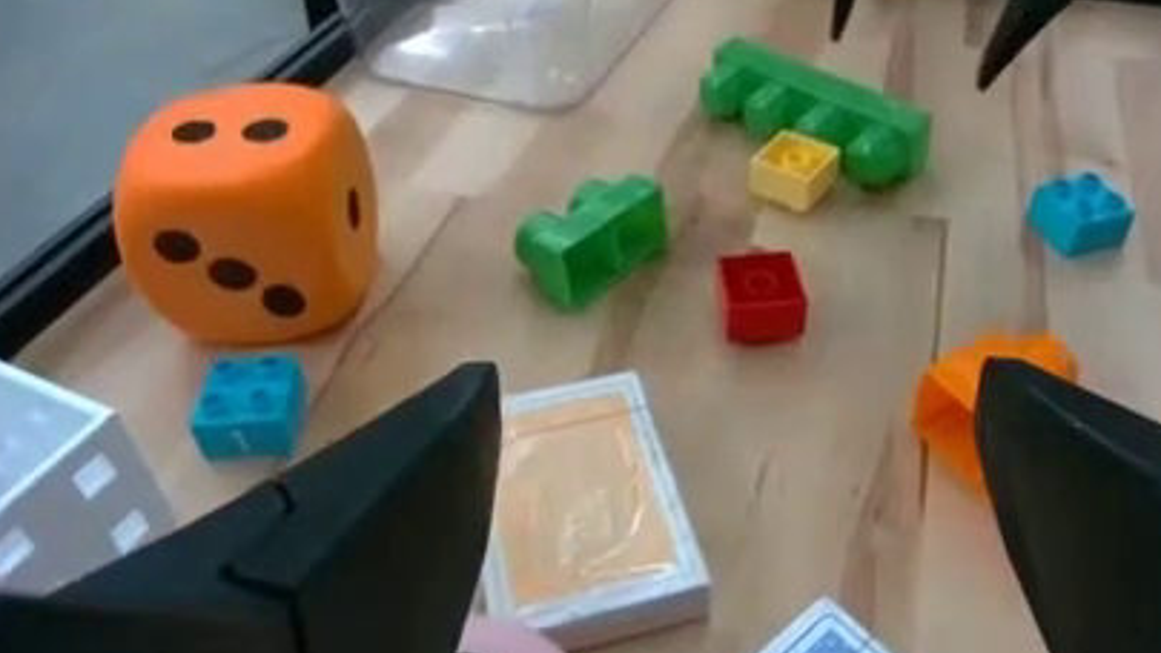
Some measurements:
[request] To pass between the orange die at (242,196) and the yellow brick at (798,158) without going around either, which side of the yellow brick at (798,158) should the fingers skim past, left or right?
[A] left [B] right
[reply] [A] left
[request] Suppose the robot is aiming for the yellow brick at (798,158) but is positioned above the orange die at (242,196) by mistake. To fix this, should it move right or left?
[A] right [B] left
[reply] [A] right
